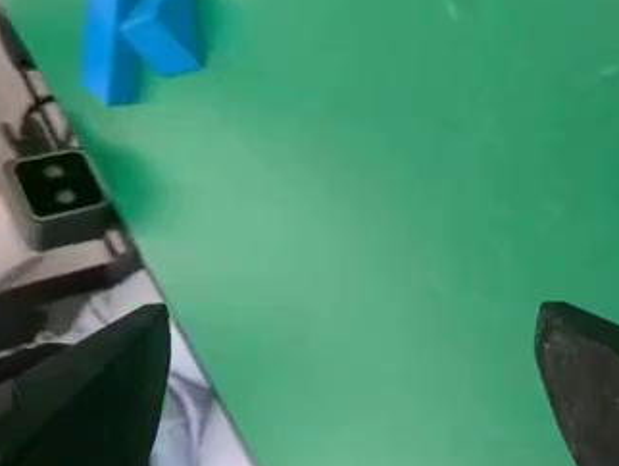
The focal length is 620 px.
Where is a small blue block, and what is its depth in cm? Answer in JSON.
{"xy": [162, 24], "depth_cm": 24.7}
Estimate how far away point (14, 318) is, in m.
0.897
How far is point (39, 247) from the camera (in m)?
0.324
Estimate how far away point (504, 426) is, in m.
0.174
